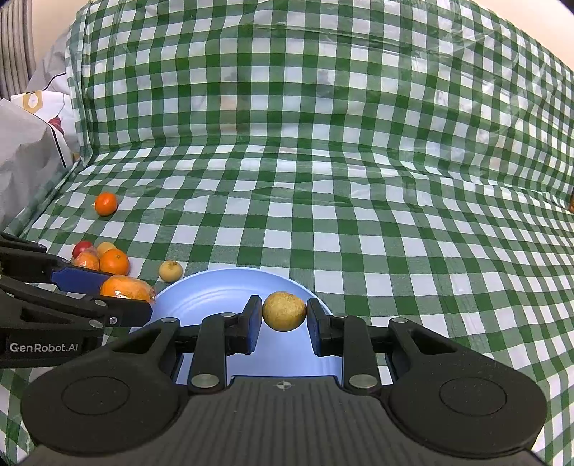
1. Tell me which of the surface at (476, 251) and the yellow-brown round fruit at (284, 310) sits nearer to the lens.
The yellow-brown round fruit at (284, 310).
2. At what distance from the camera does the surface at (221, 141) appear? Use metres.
0.514 m.
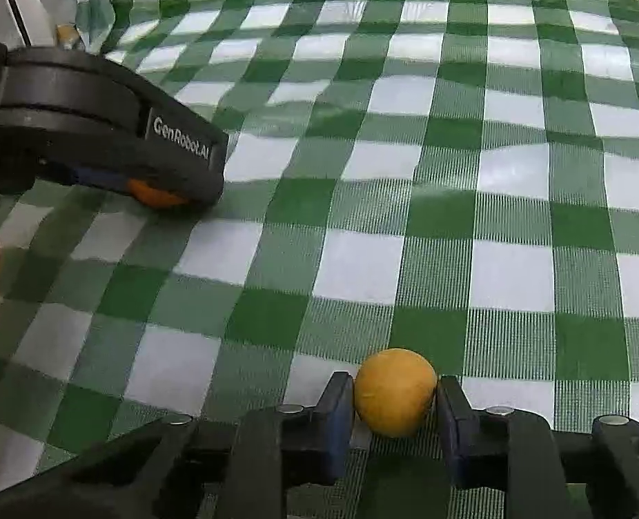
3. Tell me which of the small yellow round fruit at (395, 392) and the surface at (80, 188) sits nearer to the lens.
The small yellow round fruit at (395, 392).
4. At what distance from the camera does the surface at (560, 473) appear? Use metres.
0.068 m.
